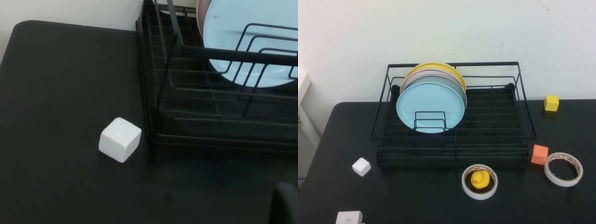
Input: Is the counter at column 50, row 145 more remote from the camera than the surface at column 292, row 212? Reply YES or NO.
Output: YES
Input: Is the surface at column 179, row 148 more remote from the camera than the surface at column 152, row 217? Reply YES or NO.
Output: YES
Input: Is the surface at column 267, row 79 more remote from the camera than the surface at column 151, row 5? Reply YES or NO.
Output: NO
Input: Estimate how far the surface at column 152, row 217 lies from the counter at column 50, row 145 in the physical scene. Measure in m. Round it.
Output: about 0.14 m
